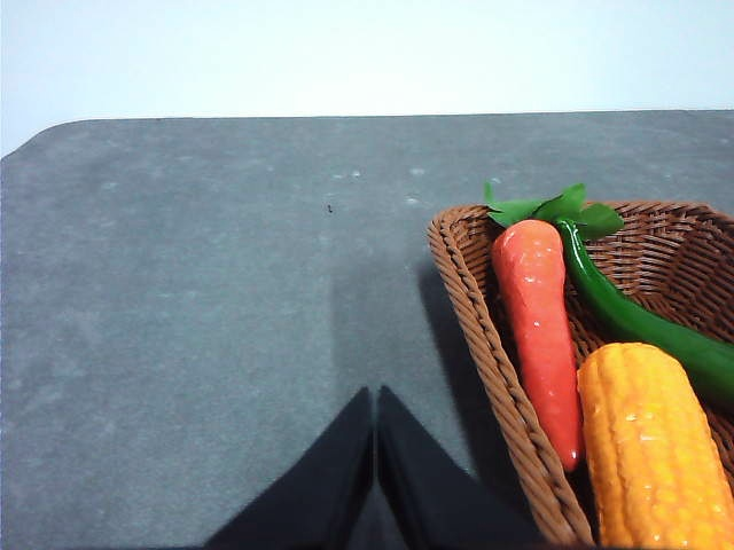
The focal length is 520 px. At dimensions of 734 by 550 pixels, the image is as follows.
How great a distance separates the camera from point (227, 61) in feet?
2.178

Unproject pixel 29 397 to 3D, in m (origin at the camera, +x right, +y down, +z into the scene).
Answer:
(-0.189, 0.066, 0.280)

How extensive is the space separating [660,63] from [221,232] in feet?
2.144

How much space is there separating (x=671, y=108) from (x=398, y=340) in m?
0.675

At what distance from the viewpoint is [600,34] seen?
0.700m

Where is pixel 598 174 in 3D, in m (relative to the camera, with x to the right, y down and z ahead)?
(0.231, -0.107, 0.561)

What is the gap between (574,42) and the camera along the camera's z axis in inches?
27.64

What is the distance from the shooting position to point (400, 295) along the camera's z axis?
0.368 metres

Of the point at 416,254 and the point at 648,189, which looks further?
the point at 648,189

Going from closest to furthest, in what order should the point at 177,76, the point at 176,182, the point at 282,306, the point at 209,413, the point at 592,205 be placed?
1. the point at 209,413
2. the point at 592,205
3. the point at 282,306
4. the point at 176,182
5. the point at 177,76

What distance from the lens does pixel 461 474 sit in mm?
85

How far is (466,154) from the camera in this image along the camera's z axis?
0.607 meters

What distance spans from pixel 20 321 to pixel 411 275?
0.260 metres

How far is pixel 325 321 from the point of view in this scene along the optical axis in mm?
342

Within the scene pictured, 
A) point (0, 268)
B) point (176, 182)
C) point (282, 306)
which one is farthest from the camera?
point (176, 182)

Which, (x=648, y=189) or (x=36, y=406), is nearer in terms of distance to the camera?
(x=36, y=406)

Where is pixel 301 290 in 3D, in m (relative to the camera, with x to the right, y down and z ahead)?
(-0.058, 0.012, 0.371)

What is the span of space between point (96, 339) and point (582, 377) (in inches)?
10.92

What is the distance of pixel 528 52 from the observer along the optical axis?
70.1 cm

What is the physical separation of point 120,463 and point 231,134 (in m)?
0.487

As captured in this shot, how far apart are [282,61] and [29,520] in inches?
23.17

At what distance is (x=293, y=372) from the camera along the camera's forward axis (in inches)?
11.86

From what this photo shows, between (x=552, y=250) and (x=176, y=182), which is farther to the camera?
(x=176, y=182)
